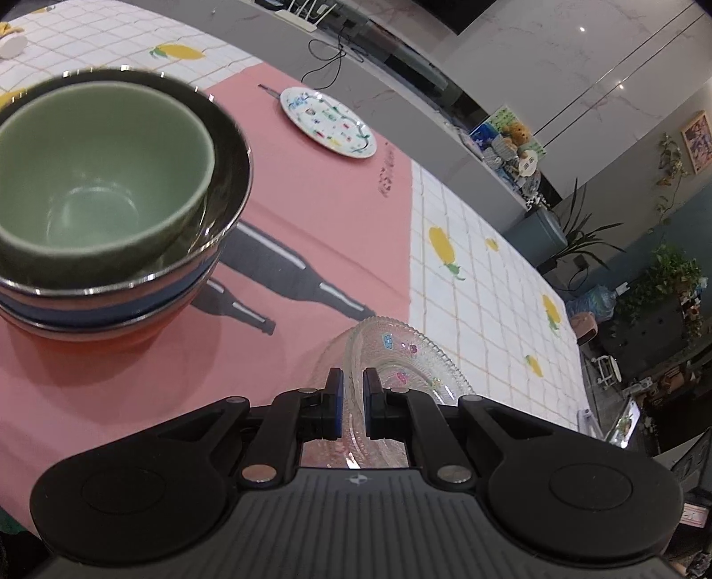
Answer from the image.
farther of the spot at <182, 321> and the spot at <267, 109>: spot at <267, 109>
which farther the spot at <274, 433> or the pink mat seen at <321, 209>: pink mat seen at <321, 209>
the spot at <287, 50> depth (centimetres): 104.5
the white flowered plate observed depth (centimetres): 37.6
